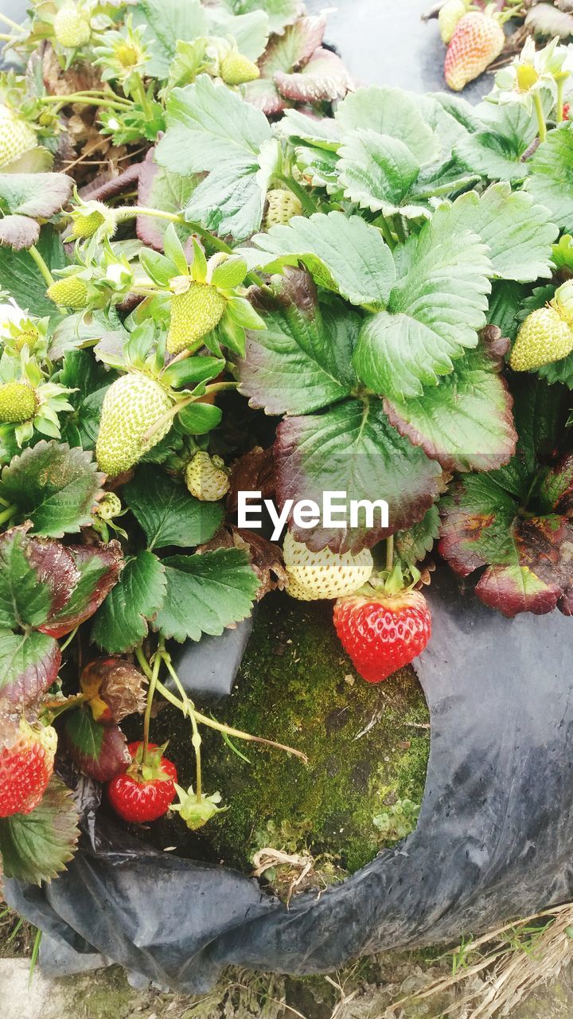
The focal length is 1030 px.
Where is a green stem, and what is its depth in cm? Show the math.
Pixel: (228, 728)
Endpoints: (157, 689), (307, 763)
Apparent size = √((307 - 157)² + (763 - 689)²) = 167 px
Real size ≈ 5.8 cm
Distance from the camera = focal length × real size / apparent size = 1030 × 5.8 / 167 = 35.8 cm
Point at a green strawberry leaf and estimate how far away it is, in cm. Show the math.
Pixel: (425, 310)
Endpoints: (384, 393), (466, 230)
Apparent size = √((466 - 384)² + (393 - 230)²) = 182 px
Real size ≈ 5.4 cm
Distance from the camera = focal length × real size / apparent size = 1030 × 5.4 / 182 = 30.6 cm
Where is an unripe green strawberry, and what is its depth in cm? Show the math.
Pixel: (130, 422)
Endpoints: (109, 476), (149, 377)
Apparent size = √((149 - 109)² + (476 - 377)²) = 107 px
Real size ≈ 3.2 cm
Distance from the camera = focal length × real size / apparent size = 1030 × 3.2 / 107 = 30.8 cm
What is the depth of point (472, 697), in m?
0.370
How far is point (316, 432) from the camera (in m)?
0.318
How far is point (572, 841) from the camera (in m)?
0.396
